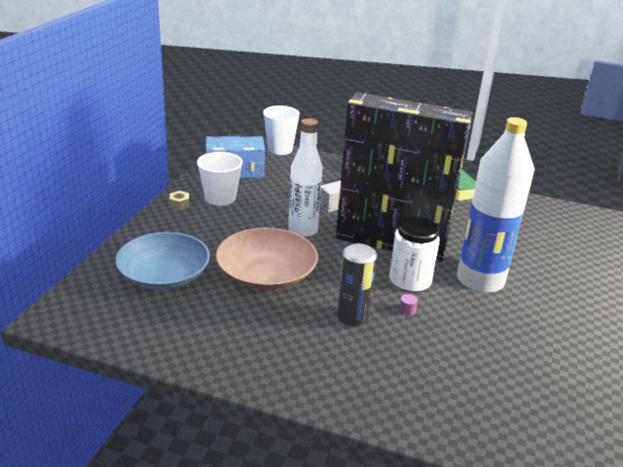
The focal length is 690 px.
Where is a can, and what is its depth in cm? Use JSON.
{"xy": [356, 284], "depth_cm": 109.0}
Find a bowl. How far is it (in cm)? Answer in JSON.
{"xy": [267, 258], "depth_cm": 128.8}
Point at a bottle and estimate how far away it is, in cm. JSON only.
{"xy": [496, 210], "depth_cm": 115.7}
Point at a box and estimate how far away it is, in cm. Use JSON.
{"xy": [242, 150], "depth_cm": 152.4}
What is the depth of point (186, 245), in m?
1.275
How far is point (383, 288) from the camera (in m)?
1.236
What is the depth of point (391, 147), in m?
1.231
